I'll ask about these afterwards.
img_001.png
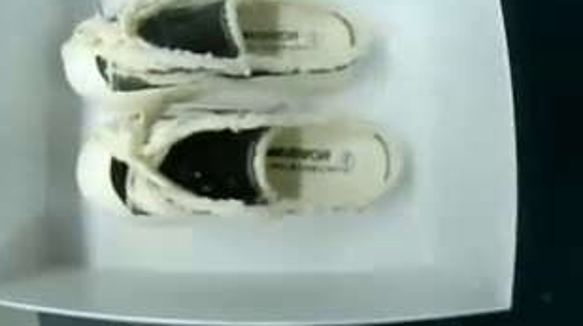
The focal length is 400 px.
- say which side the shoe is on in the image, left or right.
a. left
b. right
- a
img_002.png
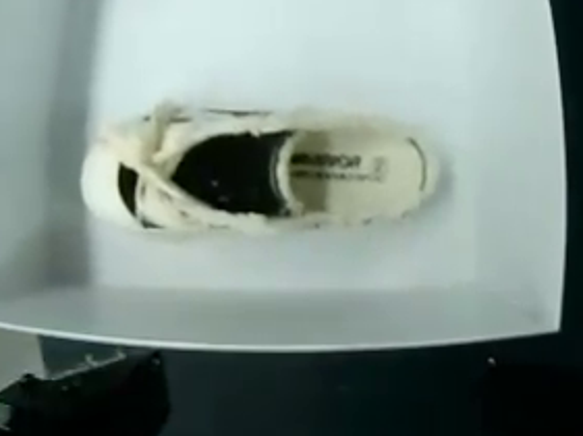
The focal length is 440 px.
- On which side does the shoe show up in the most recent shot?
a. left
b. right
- a
